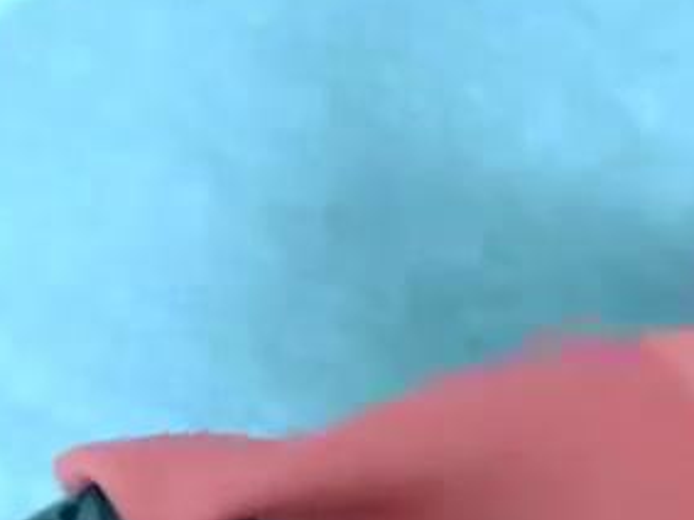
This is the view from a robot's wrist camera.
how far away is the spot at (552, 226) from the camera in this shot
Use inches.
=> 12.2
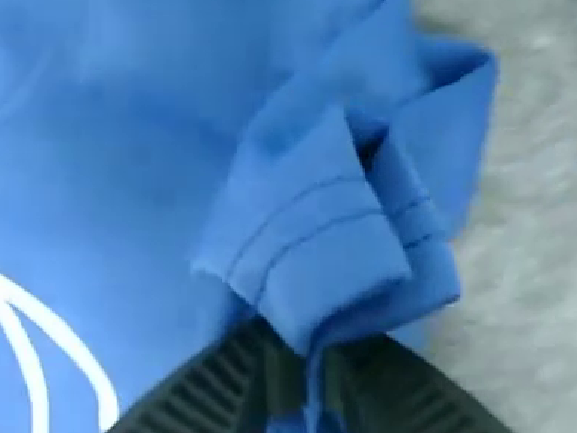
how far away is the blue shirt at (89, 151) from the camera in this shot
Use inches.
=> 6.5
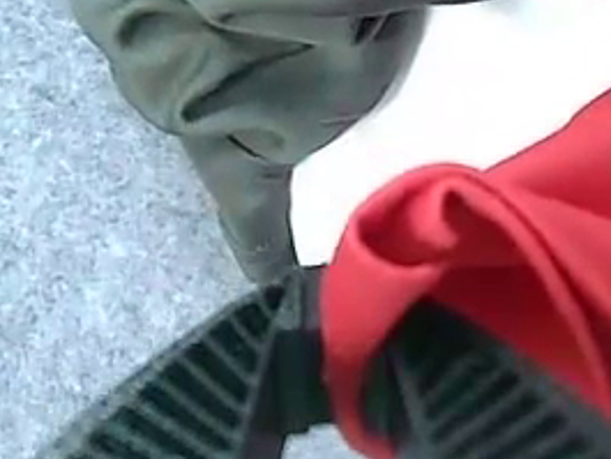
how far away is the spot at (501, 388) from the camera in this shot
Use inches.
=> 4.3
